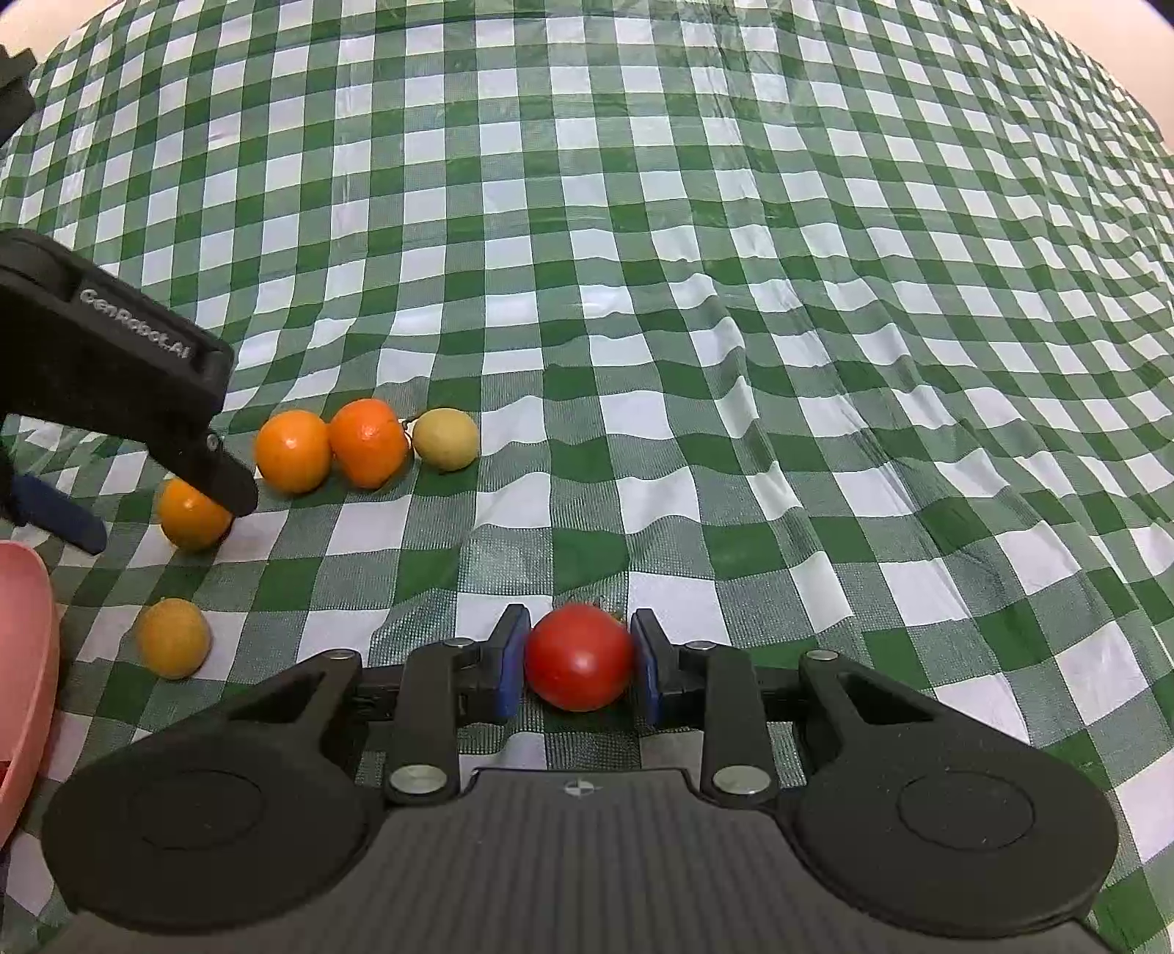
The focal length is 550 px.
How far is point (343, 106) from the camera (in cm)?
33.8
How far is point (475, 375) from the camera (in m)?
0.282
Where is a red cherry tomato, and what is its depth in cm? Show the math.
Location: (580, 657)
Edges: (530, 633), (627, 682)
Apparent size = √((627 − 530)² + (682 − 633)²) = 109 px
Physical size ≈ 2.6 cm
Distance from the camera = focal length × physical size / apparent size = 550 × 2.6 / 109 = 13.1 cm
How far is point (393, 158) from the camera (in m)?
0.355
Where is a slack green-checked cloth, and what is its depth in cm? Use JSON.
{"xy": [792, 310], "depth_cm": 32.3}
